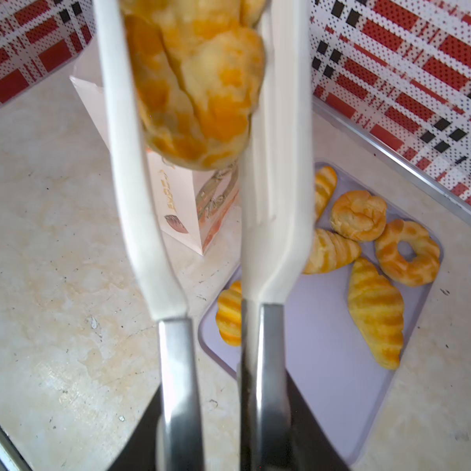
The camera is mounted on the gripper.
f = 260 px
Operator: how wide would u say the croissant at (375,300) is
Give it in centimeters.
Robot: About 7.2 cm.
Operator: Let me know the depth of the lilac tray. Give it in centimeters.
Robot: 38.0 cm from the camera.
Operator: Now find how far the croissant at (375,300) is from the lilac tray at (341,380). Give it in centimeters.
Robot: Somewhere around 11.9 cm.
